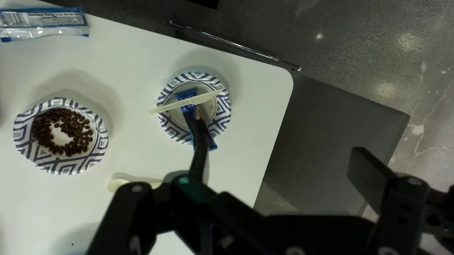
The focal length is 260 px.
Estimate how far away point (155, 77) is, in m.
0.508
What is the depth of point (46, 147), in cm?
49.6
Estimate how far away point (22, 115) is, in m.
0.441
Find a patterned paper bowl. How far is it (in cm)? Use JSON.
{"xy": [60, 165], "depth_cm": 49.7}
